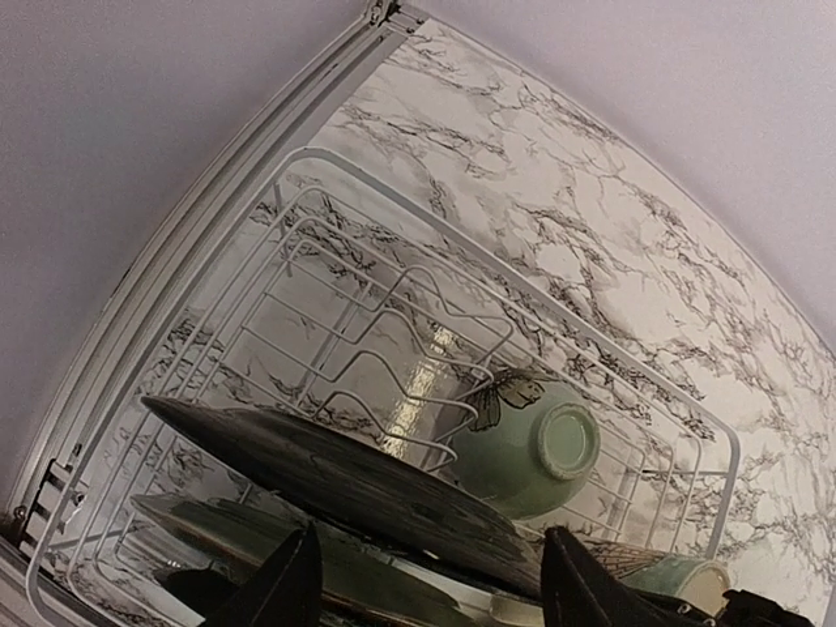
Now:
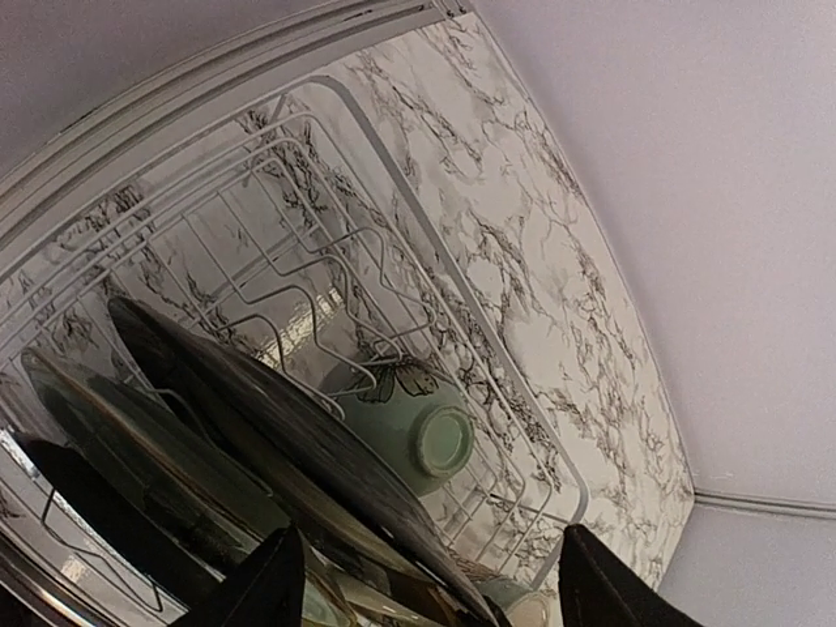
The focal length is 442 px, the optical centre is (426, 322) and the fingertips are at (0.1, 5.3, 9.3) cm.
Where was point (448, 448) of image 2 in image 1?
[574, 446]
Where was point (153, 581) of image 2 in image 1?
out of view
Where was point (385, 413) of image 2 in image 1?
[500, 435]
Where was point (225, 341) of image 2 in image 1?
[327, 423]
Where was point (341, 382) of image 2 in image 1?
[452, 419]
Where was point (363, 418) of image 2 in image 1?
[479, 449]
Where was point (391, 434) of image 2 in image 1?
[511, 454]
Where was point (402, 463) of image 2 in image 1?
[533, 478]
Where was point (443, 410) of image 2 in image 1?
[555, 412]
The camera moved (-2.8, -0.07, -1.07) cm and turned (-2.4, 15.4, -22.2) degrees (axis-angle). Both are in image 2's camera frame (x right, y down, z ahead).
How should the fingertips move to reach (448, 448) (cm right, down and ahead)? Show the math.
Same point in image 1: (574, 446)
Lens distortion: too large to triangulate
Depth by eye ≈ 30.3 cm
Right of the camera ≈ 1.6 cm
Down from the camera ≈ 8.9 cm
Offset = (right, down, depth) − fingertips = (1.6, 8.9, 30.3) − (0.1, 5.3, 9.3) = (1.5, 3.6, 21.0) cm
Between the fingers? no
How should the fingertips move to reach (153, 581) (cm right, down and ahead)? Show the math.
Same point in image 1: out of view, so can't triangulate
Depth by eye ≈ 12.6 cm
Right of the camera ≈ -10.4 cm
Down from the camera ≈ 9.9 cm
Offset = (right, down, depth) − fingertips = (-10.4, 9.9, 12.6) − (0.1, 5.3, 9.3) = (-10.5, 4.6, 3.3) cm
Between the fingers? no
